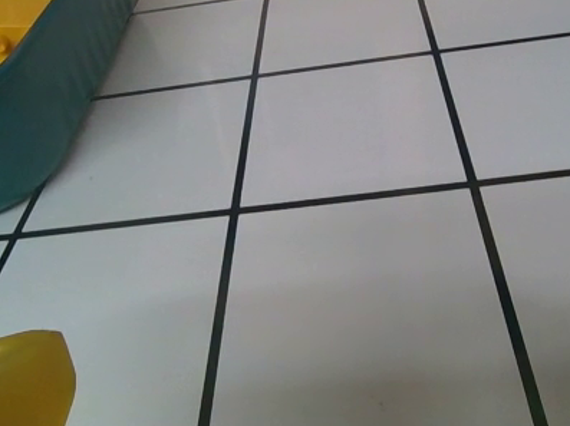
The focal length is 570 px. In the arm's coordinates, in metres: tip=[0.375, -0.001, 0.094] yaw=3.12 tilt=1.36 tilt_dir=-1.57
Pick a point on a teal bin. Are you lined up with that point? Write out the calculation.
Teal bin: at (3, 142)
Where the gripper would land if lowered vertically: below the picture
Error right in the picture ≈ -0.150 m
Error up in the picture ≈ 0.139 m
Picture right, in the arm's axes = (cos(yaw), sin(yaw)) = (cos(3.12), sin(3.12)) = (-1.000, 0.022)
Picture up, in the arm's axes = (-sin(yaw), cos(yaw)) = (-0.022, -1.000)
Move = error right · picture right + error up · picture up = -0.150 · (-1.000, 0.022) + 0.139 · (-0.022, -1.000) = (0.147, -0.142) m
Target = tip + move = (0.375, -0.001) + (0.147, -0.142) = (0.522, -0.143) m
Distance to move = √(0.147² + (-0.142)²) = 0.204 m
Lined up (within 0.02 m)? 0.204 ≥ 0.02, so no
